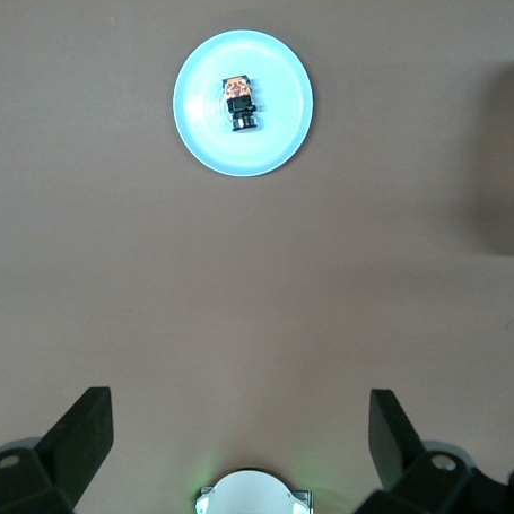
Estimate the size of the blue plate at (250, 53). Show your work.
Physical size ~ 18.4 cm
Edges: (242, 31), (242, 175)
Apparent size = 175 - 31 = 144 px
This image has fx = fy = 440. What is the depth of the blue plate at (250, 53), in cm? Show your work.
Distance from the camera = focal length * physical size / apparent size = 440 * 18.4 / 144 = 56.2 cm
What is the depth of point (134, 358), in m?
0.693
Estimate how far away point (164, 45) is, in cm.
58.2
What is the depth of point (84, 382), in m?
0.711
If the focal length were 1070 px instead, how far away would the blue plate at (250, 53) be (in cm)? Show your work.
Distance from the camera = focal length * physical size / apparent size = 1070 * 18.4 / 144 = 136.7 cm
